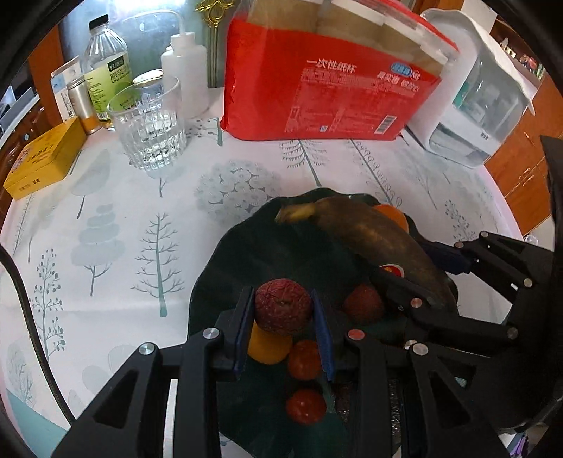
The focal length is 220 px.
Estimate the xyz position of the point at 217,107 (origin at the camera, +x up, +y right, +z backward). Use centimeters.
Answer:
(20.0, -9.6, -27.6)

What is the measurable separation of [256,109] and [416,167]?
258mm

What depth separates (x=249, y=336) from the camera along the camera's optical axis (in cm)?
9.0

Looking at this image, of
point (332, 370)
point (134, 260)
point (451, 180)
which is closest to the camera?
point (332, 370)

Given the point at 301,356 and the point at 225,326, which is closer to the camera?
the point at 225,326

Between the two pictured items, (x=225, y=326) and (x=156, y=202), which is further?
(x=156, y=202)

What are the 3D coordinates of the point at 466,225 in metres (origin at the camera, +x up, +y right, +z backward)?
(0.021, 0.295, -0.248)

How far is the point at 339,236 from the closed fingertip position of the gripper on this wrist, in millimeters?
55

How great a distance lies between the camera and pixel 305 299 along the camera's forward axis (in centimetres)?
10.6

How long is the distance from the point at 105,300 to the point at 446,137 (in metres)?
0.544

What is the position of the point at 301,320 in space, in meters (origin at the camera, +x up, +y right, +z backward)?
(-0.040, 0.010, -0.102)

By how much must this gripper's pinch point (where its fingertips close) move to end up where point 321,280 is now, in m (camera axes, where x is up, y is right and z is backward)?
(0.002, 0.033, -0.038)

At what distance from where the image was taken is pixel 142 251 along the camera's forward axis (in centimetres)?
16.4

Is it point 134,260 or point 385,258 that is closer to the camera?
point 385,258

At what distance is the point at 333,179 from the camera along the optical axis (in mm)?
234

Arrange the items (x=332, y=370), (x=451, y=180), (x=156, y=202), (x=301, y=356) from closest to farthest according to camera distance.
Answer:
1. (x=332, y=370)
2. (x=301, y=356)
3. (x=156, y=202)
4. (x=451, y=180)

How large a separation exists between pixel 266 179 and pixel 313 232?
0.082 metres

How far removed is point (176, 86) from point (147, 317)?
8.31 inches

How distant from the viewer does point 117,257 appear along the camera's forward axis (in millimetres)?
157

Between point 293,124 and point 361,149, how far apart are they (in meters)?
0.109

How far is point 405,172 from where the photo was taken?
0.269 metres

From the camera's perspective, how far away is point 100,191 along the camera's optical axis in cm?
18.3

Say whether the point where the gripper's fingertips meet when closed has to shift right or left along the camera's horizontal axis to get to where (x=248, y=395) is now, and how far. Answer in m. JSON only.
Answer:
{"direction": "left", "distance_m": 0.021}

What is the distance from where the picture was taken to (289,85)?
17.0cm

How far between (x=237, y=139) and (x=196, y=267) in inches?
6.53

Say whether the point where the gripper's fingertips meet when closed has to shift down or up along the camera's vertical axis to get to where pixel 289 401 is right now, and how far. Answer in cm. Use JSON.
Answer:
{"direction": "down", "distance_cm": 7.4}

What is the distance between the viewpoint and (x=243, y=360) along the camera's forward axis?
73 mm
